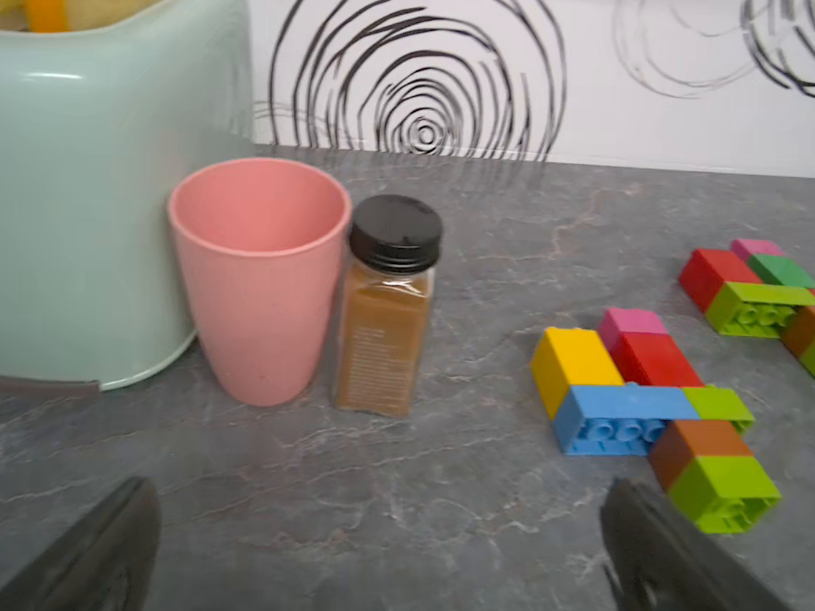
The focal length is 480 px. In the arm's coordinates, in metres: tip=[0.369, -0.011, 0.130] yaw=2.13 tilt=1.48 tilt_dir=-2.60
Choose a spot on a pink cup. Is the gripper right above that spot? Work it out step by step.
Pink cup: pixel (257, 273)
Where the gripper would land: below the picture
Error right in the picture ≈ -0.047 m
Error up in the picture ≈ 0.102 m
Picture right, in the arm's axes = (cos(yaw), sin(yaw)) = (cos(2.13), sin(2.13)) = (-0.531, 0.848)
Picture up, in the arm's axes = (-sin(yaw), cos(yaw)) = (-0.848, -0.531)
Move = error right × picture right + error up × picture up = -0.047 × (-0.531, 0.848) + 0.102 × (-0.848, -0.531) = (-0.062, -0.094) m
New position = tip + move = (0.369, -0.011) + (-0.062, -0.094) = (0.307, -0.105) m
Length of the move = √((-0.062)² + (-0.094)²) = 0.113 m
Lined up (within 0.02 m)? 0.113 ≥ 0.02, so no
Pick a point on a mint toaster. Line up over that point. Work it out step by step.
Mint toaster: pixel (18, 167)
Where the gripper would land: below the picture
Error right in the picture ≈ -0.131 m
Error up in the picture ≈ 0.107 m
Picture right, in the arm's axes = (cos(yaw), sin(yaw)) = (cos(2.13), sin(2.13)) = (-0.531, 0.848)
Picture up, in the arm's axes = (-sin(yaw), cos(yaw)) = (-0.848, -0.531)
Move = error right × picture right + error up × picture up = -0.131 × (-0.531, 0.848) + 0.107 × (-0.848, -0.531) = (-0.021, -0.168) m
New position = tip + move = (0.369, -0.011) + (-0.021, -0.168) = (0.348, -0.179) m
Length of the move = √((-0.021)² + (-0.168)²) = 0.169 m
Lined up before moving (within 0.02 m)? 0.169 ≥ 0.02, so no
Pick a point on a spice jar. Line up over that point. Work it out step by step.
Spice jar: pixel (387, 301)
Where the gripper would land: below the picture
Error right in the picture ≈ 0.007 m
Error up in the picture ≈ 0.116 m
Picture right, in the arm's axes = (cos(yaw), sin(yaw)) = (cos(2.13), sin(2.13)) = (-0.531, 0.848)
Picture up, in the arm's axes = (-sin(yaw), cos(yaw)) = (-0.848, -0.531)
Move = error right × picture right + error up × picture up = 0.007 × (-0.531, 0.848) + 0.116 × (-0.848, -0.531) = (-0.102, -0.056) m
New position = tip + move = (0.369, -0.011) + (-0.102, -0.056) = (0.267, -0.067) m
Length of the move = √((-0.102)² + (-0.056)²) = 0.116 m
Lined up before moving (within 0.02 m)? 0.116 ≥ 0.02, so no
